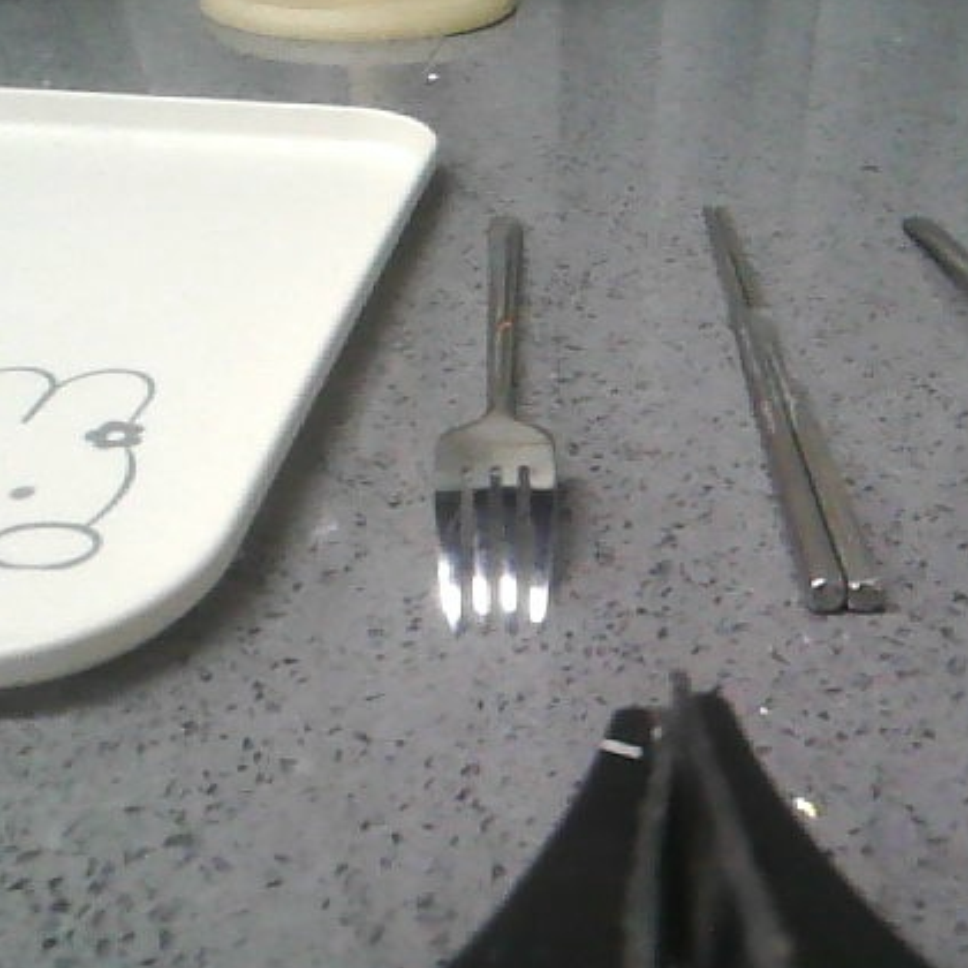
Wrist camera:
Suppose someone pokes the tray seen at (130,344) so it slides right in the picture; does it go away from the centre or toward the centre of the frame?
toward the centre
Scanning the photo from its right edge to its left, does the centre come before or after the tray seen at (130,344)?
before
